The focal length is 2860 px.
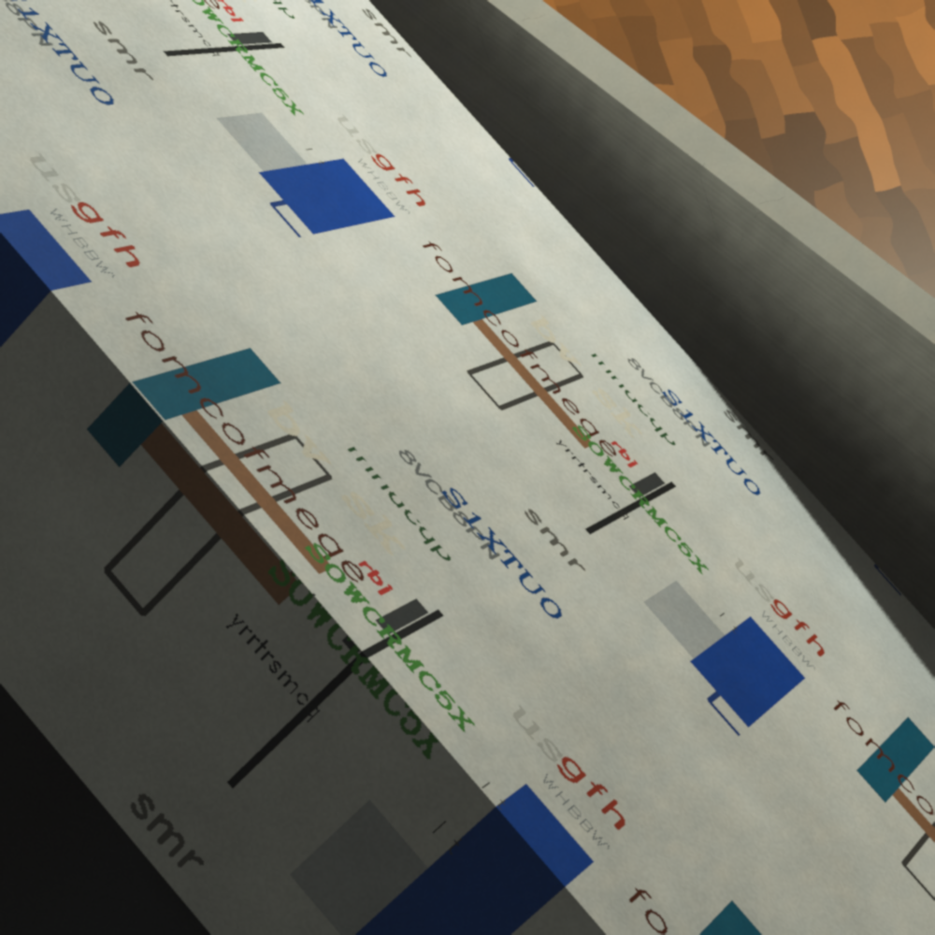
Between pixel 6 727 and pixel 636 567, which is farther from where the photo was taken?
pixel 6 727

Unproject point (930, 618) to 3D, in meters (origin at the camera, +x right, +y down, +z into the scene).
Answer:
(0.107, 0.035, 0.657)

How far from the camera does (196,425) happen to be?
1.434 ft

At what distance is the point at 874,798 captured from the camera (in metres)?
0.52

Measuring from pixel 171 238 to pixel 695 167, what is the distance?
7.00 inches

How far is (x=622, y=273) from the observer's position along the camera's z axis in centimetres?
67.3

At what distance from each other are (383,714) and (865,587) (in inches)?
7.68

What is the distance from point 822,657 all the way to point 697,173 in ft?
0.41

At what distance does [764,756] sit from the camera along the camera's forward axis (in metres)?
0.50

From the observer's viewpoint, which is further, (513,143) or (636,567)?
(513,143)

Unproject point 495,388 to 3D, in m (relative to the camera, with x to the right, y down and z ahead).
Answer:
(0.005, -0.015, 0.530)

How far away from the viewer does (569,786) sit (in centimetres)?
44.1

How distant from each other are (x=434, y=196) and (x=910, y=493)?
0.13 m

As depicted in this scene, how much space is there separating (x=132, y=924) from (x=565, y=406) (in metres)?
0.14

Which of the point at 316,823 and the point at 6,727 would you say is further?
the point at 6,727

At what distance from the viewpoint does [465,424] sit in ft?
1.67

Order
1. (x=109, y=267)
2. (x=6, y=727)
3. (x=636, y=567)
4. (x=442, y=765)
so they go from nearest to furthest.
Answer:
(x=442, y=765) < (x=109, y=267) < (x=636, y=567) < (x=6, y=727)

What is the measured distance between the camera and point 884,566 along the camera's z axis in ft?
2.16

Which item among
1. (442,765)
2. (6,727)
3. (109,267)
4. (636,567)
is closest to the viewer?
(442,765)

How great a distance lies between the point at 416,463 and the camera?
1.585 feet

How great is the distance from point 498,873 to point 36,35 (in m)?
0.17

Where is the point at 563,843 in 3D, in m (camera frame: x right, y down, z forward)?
(0.014, 0.056, 0.427)

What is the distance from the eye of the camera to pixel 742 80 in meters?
0.80
